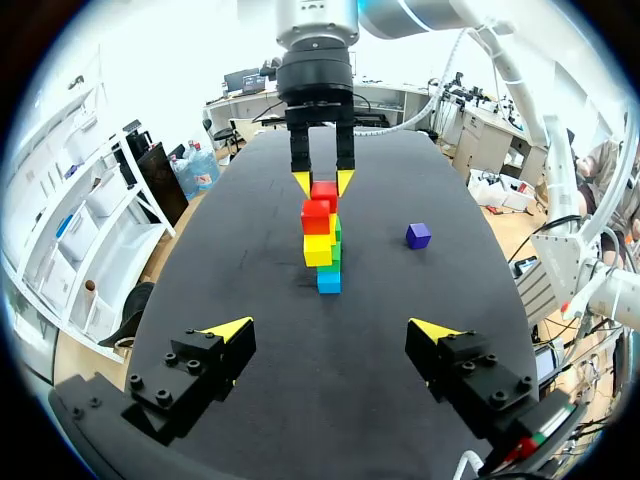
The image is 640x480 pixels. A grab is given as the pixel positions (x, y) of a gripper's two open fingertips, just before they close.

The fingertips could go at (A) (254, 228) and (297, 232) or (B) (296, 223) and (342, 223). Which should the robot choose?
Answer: B

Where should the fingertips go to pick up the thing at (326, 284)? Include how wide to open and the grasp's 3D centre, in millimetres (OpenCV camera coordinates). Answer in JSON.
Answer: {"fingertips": [[296, 225], [342, 224]], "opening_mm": 56, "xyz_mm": [-12, -24, 251]}

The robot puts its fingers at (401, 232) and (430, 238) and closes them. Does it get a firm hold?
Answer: Yes

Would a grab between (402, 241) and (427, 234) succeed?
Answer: Yes

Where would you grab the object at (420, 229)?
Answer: [[396, 231], [437, 243]]

